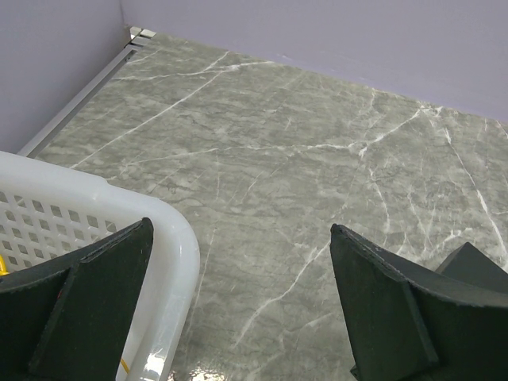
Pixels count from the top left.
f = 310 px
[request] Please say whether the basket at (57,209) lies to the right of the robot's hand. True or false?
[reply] false
